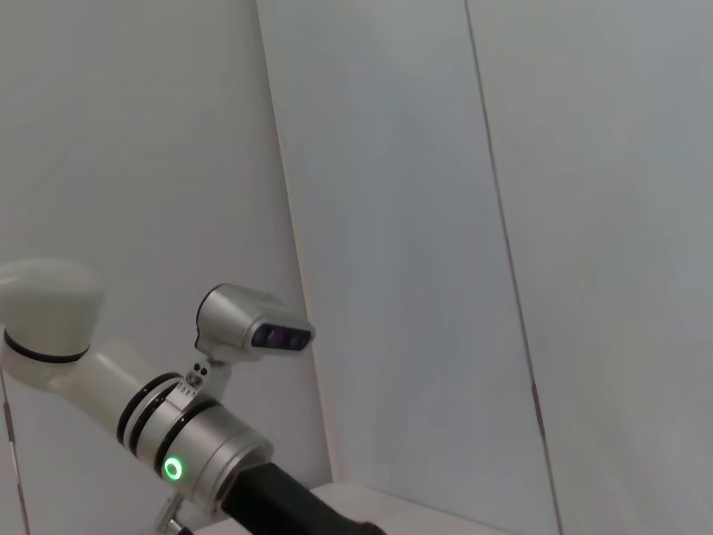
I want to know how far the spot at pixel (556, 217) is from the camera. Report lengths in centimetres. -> 51.3 centimetres
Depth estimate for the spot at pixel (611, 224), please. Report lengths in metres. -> 0.475 metres
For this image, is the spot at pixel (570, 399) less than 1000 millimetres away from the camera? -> Yes
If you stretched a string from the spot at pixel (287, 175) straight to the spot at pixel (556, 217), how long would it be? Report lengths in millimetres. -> 422 millimetres
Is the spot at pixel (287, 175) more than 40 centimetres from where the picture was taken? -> Yes
